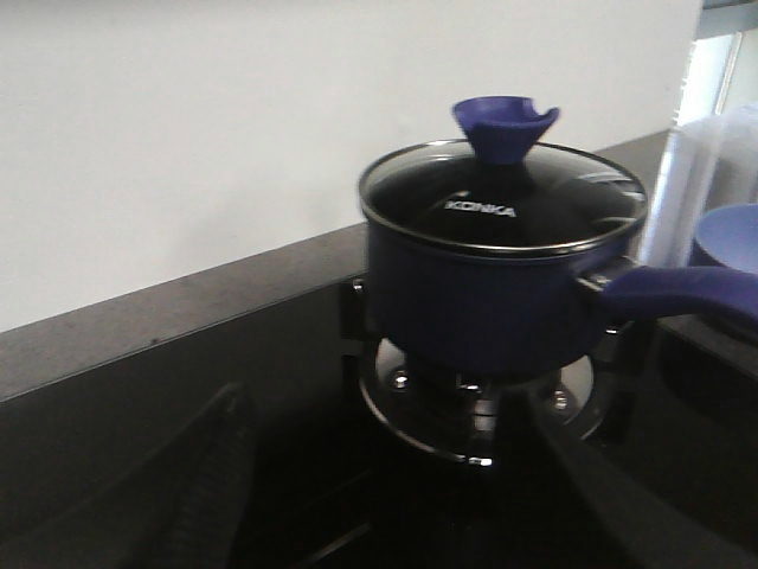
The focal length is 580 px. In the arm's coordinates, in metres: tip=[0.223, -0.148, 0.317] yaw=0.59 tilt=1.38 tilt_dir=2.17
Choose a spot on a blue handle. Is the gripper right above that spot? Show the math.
Blue handle: at (501, 127)
Where the gripper would land: below the image
Error right in the image ≈ 0.066 m
Error up in the image ≈ 0.217 m
Image right, in the arm's axes = (cos(yaw), sin(yaw)) = (cos(0.59), sin(0.59)) = (0.831, 0.556)
Image up, in the arm's axes = (-sin(yaw), cos(yaw)) = (-0.556, 0.831)
Move = error right · image right + error up · image up = 0.066 · (0.831, 0.556) + 0.217 · (-0.556, 0.831) = (-0.066, 0.217) m
Goal = tip + move = (0.223, -0.148) + (-0.066, 0.217) = (0.157, 0.069) m
Length of the move = √((-0.066)² + 0.217²) = 0.227 m
Lined up (within 0.02 m)? 0.227 ≥ 0.02, so no
